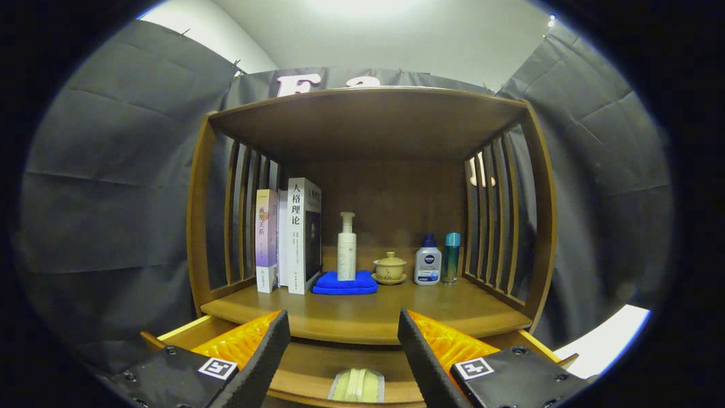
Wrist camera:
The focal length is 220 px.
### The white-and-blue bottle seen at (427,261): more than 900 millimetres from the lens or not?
no

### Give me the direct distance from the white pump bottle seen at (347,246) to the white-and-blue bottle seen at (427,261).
roughly 191 millimetres

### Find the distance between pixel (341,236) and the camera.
roughly 502 millimetres

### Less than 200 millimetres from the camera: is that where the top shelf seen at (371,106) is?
no

